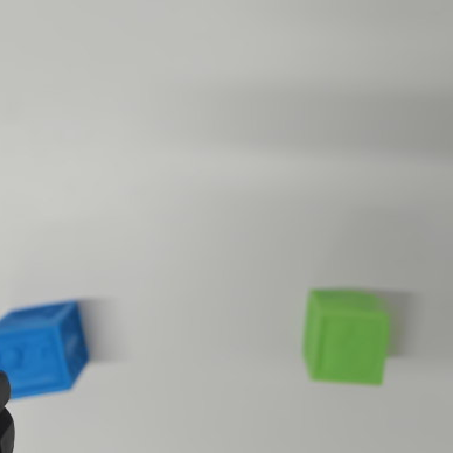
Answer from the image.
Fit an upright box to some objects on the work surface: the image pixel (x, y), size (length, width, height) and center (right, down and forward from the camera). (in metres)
- green cube: [347, 333], [0.059, 0.056, 0.052], [0.089, 0.080, 0.449] m

